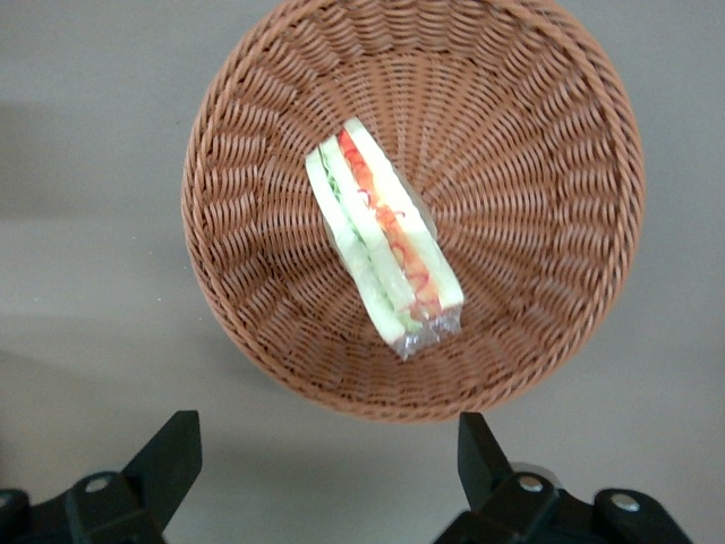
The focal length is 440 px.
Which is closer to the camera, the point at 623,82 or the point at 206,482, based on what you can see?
the point at 623,82

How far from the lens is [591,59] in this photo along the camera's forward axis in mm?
252

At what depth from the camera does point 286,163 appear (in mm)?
314

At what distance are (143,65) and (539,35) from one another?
268mm

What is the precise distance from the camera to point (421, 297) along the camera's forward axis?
0.221m

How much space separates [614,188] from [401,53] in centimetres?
16.5

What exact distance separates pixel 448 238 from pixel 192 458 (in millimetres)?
230

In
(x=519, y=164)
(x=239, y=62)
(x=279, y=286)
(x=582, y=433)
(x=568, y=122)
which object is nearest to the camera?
(x=239, y=62)

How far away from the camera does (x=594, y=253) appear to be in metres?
0.291

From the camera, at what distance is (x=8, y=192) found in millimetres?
339

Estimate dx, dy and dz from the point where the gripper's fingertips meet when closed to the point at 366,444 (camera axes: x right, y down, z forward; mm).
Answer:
(13, 94, 221)

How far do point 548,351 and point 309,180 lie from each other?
20.2 centimetres

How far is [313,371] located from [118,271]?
0.180 meters

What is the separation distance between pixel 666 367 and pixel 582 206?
0.168 m

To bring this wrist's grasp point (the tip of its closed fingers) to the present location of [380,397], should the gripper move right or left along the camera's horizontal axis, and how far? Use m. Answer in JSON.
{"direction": "right", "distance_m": 0.023}

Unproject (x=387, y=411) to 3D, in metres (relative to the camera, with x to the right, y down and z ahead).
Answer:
(0.016, 0.096, 0.314)

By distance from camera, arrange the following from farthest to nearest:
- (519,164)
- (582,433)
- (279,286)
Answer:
(582,433) → (279,286) → (519,164)

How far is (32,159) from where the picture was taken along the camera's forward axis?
0.332m

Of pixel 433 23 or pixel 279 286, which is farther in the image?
pixel 279 286

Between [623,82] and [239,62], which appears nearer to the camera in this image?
[239,62]

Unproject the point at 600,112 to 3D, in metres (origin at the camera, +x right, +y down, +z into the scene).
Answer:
(0.142, -0.100, 0.264)

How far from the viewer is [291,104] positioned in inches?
12.05

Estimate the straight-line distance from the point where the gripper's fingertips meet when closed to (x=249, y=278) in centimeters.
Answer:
17.8

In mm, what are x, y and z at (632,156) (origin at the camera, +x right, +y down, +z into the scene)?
(162, -73, 264)

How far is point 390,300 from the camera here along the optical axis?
0.744ft

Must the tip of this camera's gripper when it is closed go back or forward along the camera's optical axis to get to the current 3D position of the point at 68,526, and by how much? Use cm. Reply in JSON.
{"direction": "back", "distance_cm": 7.1}

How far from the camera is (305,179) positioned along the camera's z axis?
31.2cm
